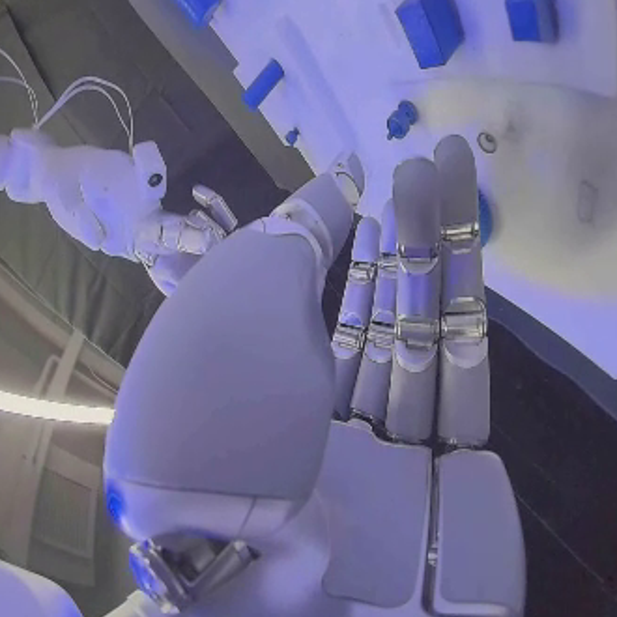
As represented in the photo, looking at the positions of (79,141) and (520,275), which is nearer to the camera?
(520,275)

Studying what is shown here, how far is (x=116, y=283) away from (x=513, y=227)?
4.989ft

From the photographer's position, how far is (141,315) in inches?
49.39

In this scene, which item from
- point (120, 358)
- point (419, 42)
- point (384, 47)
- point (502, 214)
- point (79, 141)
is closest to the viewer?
point (419, 42)

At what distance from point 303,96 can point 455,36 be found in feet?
0.51

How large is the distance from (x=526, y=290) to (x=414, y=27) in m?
0.16

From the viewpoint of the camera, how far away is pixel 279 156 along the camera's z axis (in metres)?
0.46

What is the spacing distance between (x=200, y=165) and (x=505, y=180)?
1.16 meters

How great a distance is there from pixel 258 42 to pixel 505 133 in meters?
0.20

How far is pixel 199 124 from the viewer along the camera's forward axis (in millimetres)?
916

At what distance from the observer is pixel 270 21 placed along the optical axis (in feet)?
0.46

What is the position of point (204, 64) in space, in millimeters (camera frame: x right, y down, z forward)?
(-185, -345, 345)

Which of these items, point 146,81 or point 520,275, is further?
point 146,81

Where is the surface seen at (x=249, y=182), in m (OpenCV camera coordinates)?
(-0.287, -0.490, 1.153)

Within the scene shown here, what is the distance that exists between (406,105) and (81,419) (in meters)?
1.98

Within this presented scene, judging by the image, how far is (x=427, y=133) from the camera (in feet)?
0.41

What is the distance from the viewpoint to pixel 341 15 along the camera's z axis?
3.87 inches

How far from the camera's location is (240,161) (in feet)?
3.57

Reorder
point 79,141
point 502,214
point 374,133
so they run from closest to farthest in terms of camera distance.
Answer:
point 502,214, point 374,133, point 79,141

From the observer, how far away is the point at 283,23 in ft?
0.44

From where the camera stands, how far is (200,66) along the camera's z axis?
372 millimetres

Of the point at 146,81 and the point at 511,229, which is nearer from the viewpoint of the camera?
the point at 511,229

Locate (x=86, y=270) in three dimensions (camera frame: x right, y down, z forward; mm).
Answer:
(-1129, -125, 998)
